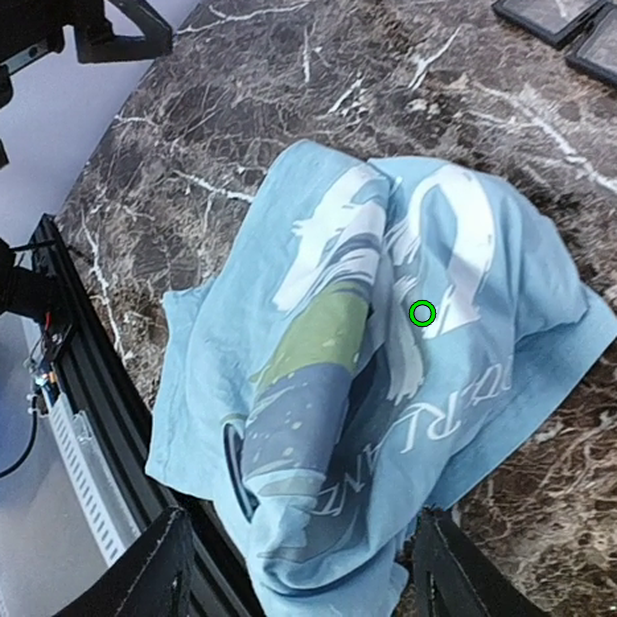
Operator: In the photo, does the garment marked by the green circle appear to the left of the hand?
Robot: No
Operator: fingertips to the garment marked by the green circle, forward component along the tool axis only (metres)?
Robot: 0.104 metres
